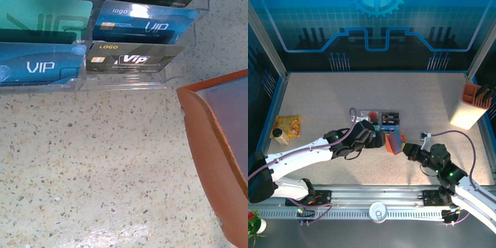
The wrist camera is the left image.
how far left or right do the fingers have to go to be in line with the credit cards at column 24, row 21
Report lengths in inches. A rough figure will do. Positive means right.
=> -3
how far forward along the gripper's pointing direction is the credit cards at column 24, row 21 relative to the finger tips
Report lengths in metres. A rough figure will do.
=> 0.11
